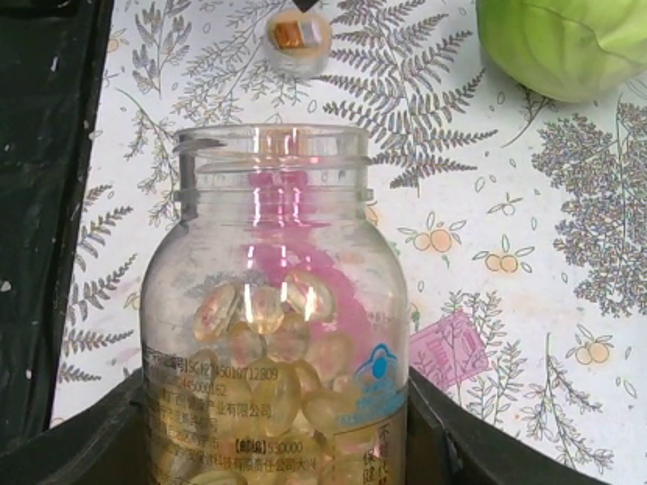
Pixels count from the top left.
Input: In this picture, how far from the camera is point (505, 0)?
Output: approximately 30.9 cm
Input: Give me the depth of point (510, 187).
Output: approximately 34.3 cm
Input: Depth estimate for point (225, 315), please.
Output: approximately 9.6 cm
